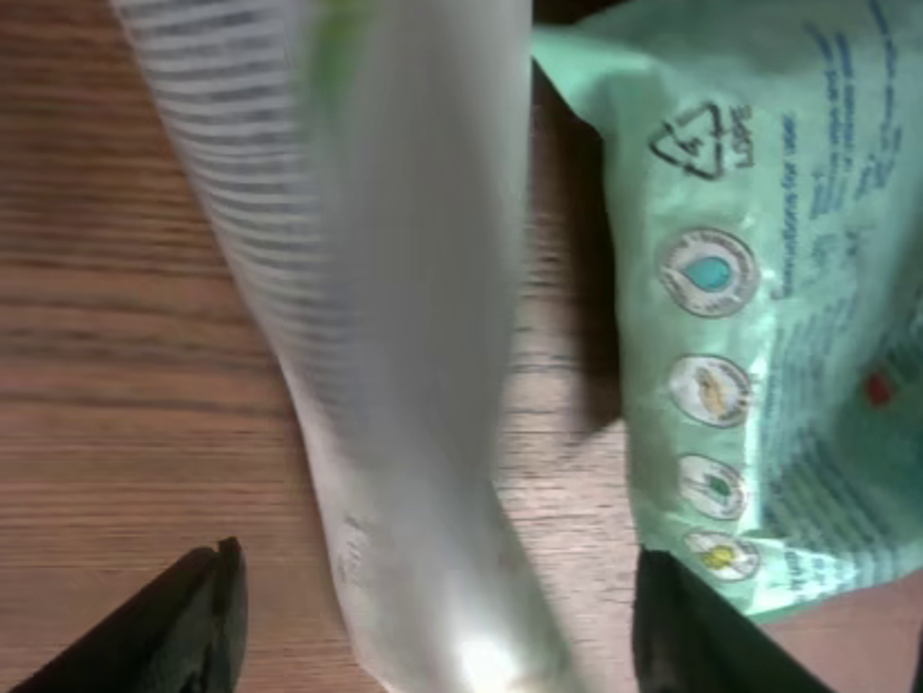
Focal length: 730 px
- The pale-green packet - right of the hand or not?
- yes
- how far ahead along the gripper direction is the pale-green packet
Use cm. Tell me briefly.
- 2.8 centimeters forward.
